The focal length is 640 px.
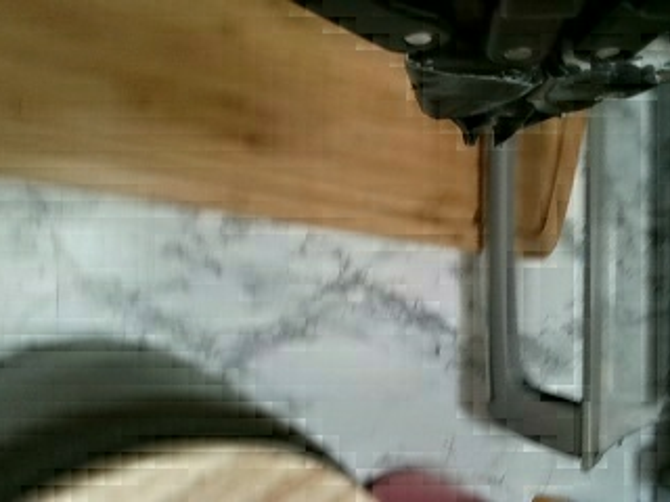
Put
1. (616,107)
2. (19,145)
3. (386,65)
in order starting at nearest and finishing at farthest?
(19,145), (386,65), (616,107)

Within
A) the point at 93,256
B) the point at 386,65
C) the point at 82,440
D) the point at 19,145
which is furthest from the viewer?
the point at 386,65

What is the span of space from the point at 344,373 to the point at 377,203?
93mm

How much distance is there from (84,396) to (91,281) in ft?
0.328

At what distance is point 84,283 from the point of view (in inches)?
11.31

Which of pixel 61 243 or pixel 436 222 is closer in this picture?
pixel 61 243

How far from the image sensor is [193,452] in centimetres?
15.5

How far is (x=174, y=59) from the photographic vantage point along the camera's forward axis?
0.943ft

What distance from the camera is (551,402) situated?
1.111 feet

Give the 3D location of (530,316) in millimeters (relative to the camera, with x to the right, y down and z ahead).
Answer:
(128, 43, 416)

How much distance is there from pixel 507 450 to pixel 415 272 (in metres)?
0.136

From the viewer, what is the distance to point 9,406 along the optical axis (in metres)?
0.205

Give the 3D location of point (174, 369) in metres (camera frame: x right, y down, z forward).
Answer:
(-0.067, 0.050, 0.278)

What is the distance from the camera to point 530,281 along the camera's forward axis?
41.6 cm

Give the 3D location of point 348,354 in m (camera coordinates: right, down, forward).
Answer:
(0.007, 0.056, 0.351)

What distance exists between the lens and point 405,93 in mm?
343

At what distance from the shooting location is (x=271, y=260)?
0.328 meters

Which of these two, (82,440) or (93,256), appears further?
(93,256)

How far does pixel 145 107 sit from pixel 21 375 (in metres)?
0.118

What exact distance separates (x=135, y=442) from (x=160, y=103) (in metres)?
0.169

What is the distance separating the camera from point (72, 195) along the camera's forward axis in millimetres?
283

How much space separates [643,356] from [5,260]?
0.418 m
